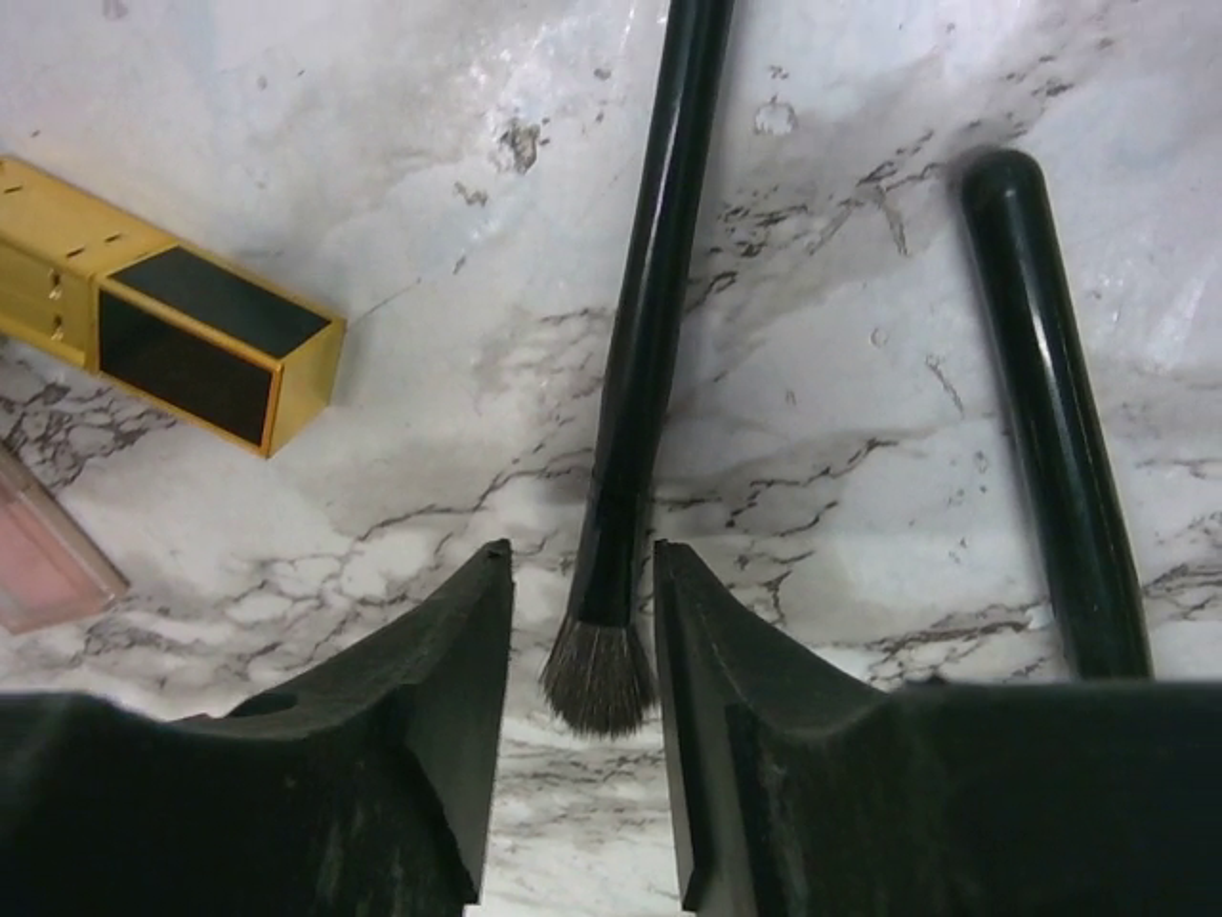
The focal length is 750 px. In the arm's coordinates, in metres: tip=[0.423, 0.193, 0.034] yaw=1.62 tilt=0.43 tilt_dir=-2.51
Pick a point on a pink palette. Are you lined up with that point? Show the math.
Pink palette: pixel (39, 564)
Spot straight below the gripper: (597, 540)
Offset right in the picture ≈ -0.156 m
Offset up in the picture ≈ -0.027 m
Picture right, in the arm's axes = (cos(yaw), sin(yaw)) = (cos(1.62), sin(1.62)) = (-0.049, 0.999)
Picture up, in the arm's axes = (-sin(yaw), cos(yaw)) = (-0.999, -0.049)
Move = offset right · picture right + offset up · picture up = -0.156 · (-0.049, 0.999) + (-0.027) · (-0.999, -0.049) = (0.035, -0.155) m
Target = tip + move = (0.423, 0.193) + (0.035, -0.155) = (0.458, 0.038) m
Distance to move = √(0.035² + (-0.155)²) = 0.159 m
Lined up (within 0.02 m)? 0.159 ≥ 0.02, so no
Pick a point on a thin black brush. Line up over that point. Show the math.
Thin black brush: pixel (640, 344)
Spot straight below the gripper: (597, 540)
Offset right in the picture ≈ 0.009 m
Offset up in the picture ≈ 0.044 m
Picture right, in the arm's axes = (cos(yaw), sin(yaw)) = (cos(1.62), sin(1.62)) = (-0.049, 0.999)
Picture up, in the arm's axes = (-sin(yaw), cos(yaw)) = (-0.999, -0.049)
Move = offset right · picture right + offset up · picture up = 0.009 · (-0.049, 0.999) + 0.044 · (-0.999, -0.049) = (-0.044, 0.007) m
Target = tip + move = (0.423, 0.193) + (-0.044, 0.007) = (0.379, 0.200) m
Distance to move = √((-0.044)² + 0.007²) = 0.045 m
Lined up to begin with (within 0.02 m)? 0.045 ≥ 0.02, so no
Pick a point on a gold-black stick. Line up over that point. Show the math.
Gold-black stick: pixel (172, 325)
Spot straight below the gripper: (597, 540)
Offset right in the picture ≈ -0.072 m
Offset up in the picture ≈ 0.049 m
Picture right, in the arm's axes = (cos(yaw), sin(yaw)) = (cos(1.62), sin(1.62)) = (-0.049, 0.999)
Picture up, in the arm's axes = (-sin(yaw), cos(yaw)) = (-0.999, -0.049)
Move = offset right · picture right + offset up · picture up = -0.072 · (-0.049, 0.999) + 0.049 · (-0.999, -0.049) = (-0.045, -0.074) m
Target = tip + move = (0.423, 0.193) + (-0.045, -0.074) = (0.378, 0.119) m
Distance to move = √((-0.045)² + (-0.074)²) = 0.087 m
Lined up to begin with (within 0.02 m)? 0.087 ≥ 0.02, so no
